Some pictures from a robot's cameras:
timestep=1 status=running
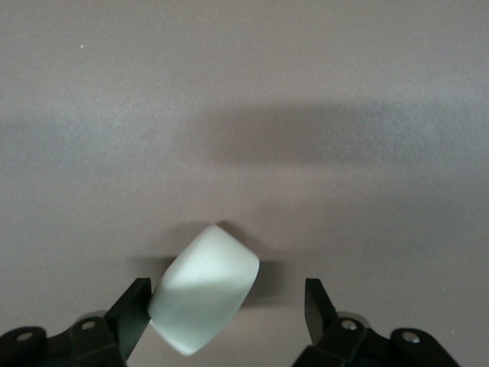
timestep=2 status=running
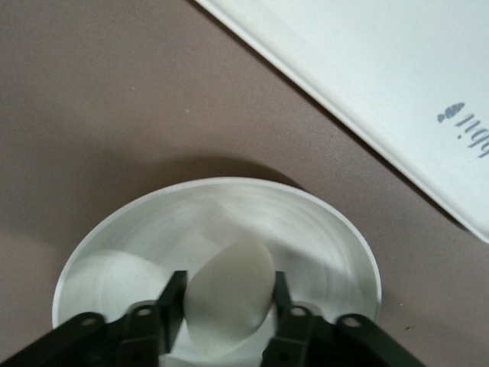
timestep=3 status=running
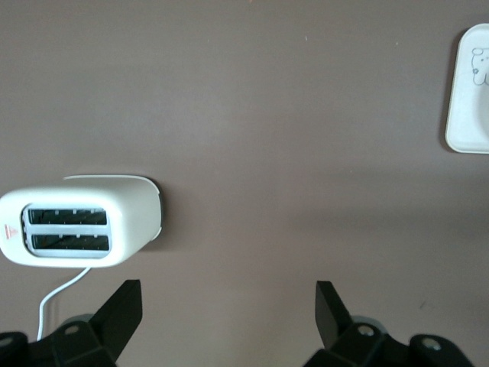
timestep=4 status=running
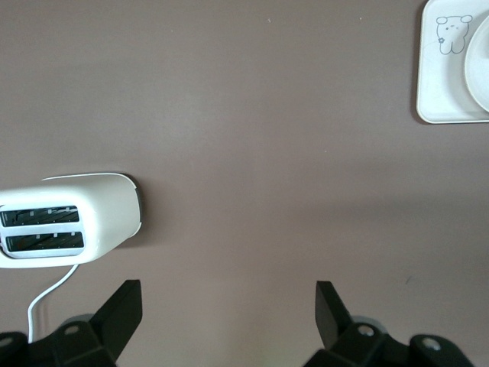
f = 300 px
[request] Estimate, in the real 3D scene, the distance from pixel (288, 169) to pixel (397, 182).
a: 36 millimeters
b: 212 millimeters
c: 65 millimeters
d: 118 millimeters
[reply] b
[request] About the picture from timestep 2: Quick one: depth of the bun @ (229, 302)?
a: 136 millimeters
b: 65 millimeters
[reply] a
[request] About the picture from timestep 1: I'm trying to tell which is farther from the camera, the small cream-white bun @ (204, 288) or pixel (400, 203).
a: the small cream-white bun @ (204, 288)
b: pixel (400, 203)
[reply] b
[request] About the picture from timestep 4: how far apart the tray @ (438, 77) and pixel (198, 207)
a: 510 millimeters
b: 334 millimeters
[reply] a
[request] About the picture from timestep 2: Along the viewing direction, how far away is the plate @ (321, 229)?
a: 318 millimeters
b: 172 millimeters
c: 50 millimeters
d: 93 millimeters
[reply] b
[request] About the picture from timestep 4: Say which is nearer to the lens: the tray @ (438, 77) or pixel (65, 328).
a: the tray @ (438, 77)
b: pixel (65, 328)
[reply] b
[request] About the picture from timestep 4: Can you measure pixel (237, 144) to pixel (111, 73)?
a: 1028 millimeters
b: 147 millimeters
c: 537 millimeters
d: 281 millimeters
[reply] d
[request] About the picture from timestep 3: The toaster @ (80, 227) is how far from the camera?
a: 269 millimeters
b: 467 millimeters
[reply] b
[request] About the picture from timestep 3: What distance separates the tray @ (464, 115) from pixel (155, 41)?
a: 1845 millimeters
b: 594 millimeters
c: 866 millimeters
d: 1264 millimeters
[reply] b
